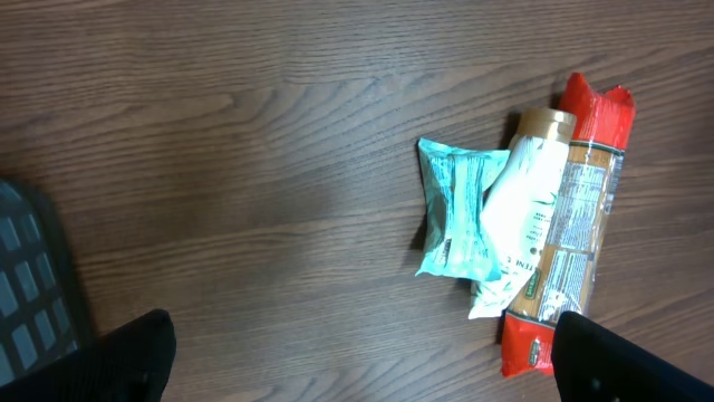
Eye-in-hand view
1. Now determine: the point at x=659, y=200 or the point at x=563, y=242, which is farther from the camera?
the point at x=659, y=200
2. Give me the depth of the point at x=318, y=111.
33.3 cm from the camera.
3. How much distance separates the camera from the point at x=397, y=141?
About 34.8 cm from the camera.
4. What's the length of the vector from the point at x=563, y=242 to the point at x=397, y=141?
Close to 18.5 cm.
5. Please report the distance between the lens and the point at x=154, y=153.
The point at x=154, y=153 sits about 31.6 cm away.
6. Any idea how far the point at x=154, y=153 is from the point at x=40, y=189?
roughly 9.9 cm
